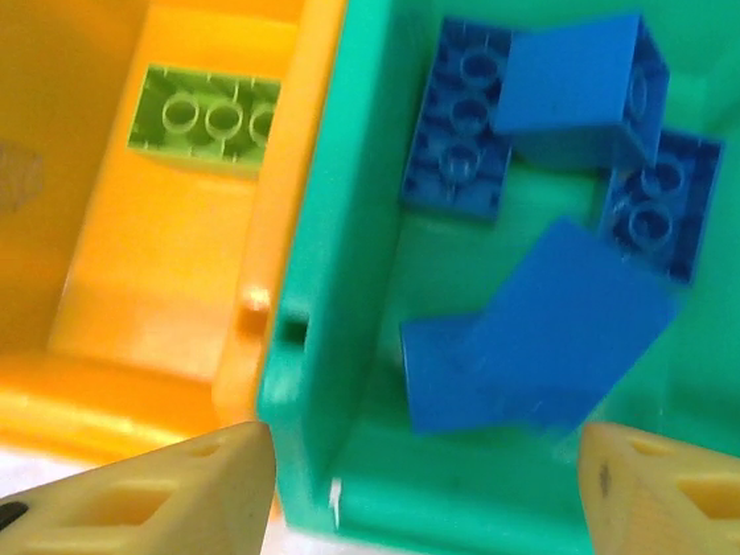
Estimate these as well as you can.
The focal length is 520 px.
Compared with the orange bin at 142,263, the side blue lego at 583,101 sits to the right in the photo.
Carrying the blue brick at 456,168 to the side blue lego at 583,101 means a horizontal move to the right in the frame.
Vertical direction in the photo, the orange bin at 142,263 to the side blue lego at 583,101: up.
